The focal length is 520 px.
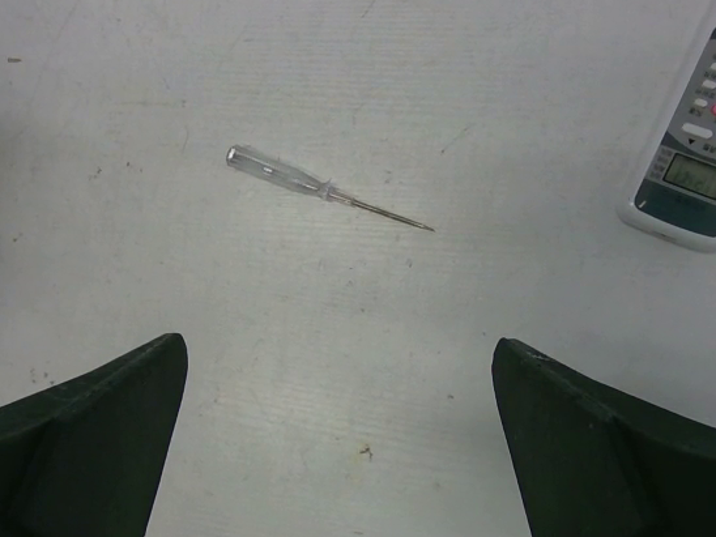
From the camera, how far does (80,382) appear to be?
0.103m

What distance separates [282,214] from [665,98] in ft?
0.738

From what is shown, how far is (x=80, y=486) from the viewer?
0.088 metres

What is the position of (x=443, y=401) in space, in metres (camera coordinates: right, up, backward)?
(0.050, -0.078, -0.299)

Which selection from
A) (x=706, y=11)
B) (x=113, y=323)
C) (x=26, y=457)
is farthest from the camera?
(x=113, y=323)

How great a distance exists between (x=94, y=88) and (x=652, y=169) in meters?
0.356

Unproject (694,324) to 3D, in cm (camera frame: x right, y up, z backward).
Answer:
(17.8, -3.0, -27.3)

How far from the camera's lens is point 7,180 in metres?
0.371

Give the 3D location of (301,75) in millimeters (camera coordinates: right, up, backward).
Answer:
(-36, 121, -325)

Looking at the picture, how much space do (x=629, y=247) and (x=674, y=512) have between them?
0.792ft

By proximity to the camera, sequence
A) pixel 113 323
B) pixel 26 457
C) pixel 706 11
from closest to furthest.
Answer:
pixel 26 457 < pixel 706 11 < pixel 113 323

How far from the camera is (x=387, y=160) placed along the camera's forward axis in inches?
12.27

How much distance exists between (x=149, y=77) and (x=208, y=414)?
0.230 meters

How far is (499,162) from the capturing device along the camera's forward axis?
0.976 feet

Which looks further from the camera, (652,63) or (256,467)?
(256,467)

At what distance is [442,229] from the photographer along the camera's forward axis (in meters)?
0.303

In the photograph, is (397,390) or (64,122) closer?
(397,390)

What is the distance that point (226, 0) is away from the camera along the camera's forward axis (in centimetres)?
33.9

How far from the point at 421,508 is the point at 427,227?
0.543ft

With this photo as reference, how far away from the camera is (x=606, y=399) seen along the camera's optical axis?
9.7 cm

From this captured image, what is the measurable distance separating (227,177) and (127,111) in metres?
0.090

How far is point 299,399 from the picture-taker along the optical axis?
317 mm

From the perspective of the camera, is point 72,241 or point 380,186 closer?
point 380,186
